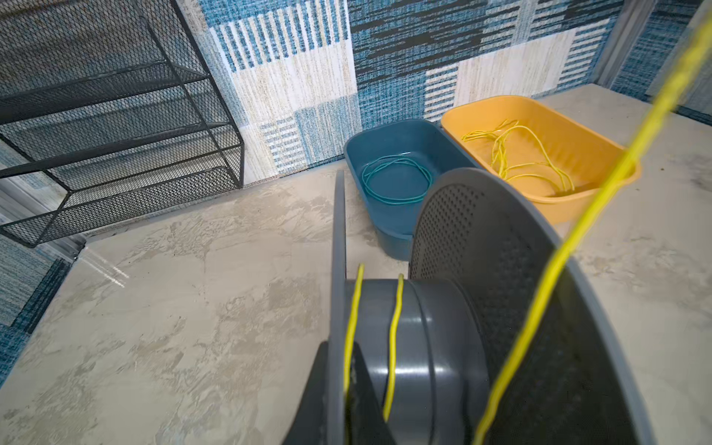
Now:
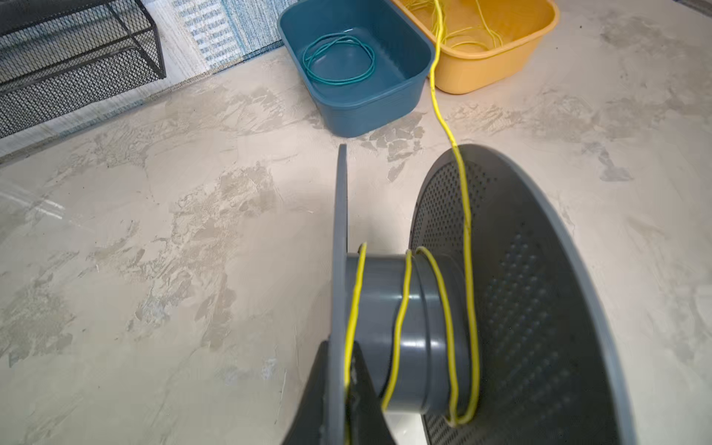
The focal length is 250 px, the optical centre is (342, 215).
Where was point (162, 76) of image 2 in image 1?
[239, 185]
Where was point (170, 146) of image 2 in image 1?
[231, 243]
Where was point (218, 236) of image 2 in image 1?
[257, 353]
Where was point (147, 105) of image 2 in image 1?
[220, 200]
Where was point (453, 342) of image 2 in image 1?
moved
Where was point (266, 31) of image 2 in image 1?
[331, 147]
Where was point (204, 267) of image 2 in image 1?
[236, 391]
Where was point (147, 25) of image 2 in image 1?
[237, 142]
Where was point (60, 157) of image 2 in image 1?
[139, 239]
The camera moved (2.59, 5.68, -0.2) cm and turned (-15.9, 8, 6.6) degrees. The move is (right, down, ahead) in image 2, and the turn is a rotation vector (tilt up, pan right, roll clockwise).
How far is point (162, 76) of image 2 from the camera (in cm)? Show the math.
Same point in image 1: (239, 185)
Lens distortion: small, but non-square pixels can throw off triangulation
Depth ≈ 33.7 cm
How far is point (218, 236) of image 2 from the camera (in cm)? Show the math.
Same point in image 1: (257, 353)
Lens distortion: small, but non-square pixels can throw off triangulation
Depth ≈ 31.2 cm
